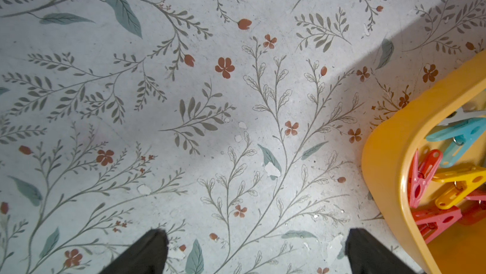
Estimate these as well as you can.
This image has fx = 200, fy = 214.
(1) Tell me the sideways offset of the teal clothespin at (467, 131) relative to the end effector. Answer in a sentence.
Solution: Compared with the fingertips, the teal clothespin at (467, 131) sits off to the side by 0.186 metres right.
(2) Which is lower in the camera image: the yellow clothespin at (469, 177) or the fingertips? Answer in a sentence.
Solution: The fingertips are lower in the camera image.
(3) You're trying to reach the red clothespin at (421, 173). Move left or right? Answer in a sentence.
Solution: Relative to my fingers, the red clothespin at (421, 173) is on my right.
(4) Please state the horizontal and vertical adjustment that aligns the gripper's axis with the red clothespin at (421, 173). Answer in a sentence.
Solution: In the gripper frame, pointing the fingers straight at the red clothespin at (421, 173) calls for a shift of 0.147 metres right and 0.034 metres down.
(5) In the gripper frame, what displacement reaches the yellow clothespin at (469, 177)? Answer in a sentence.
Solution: In the gripper's frame, the offset from the fingertips to the yellow clothespin at (469, 177) is 0.187 metres right, 0.034 metres down and 0.082 metres forward.
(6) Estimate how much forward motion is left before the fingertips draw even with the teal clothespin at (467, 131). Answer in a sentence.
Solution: Along the gripper's pointing direction, the teal clothespin at (467, 131) lies ahead of the fingertips by 0.100 metres.
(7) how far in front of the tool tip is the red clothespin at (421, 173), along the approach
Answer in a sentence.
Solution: The gripper's remaining advance to be level with the red clothespin at (421, 173) is 0.087 metres.
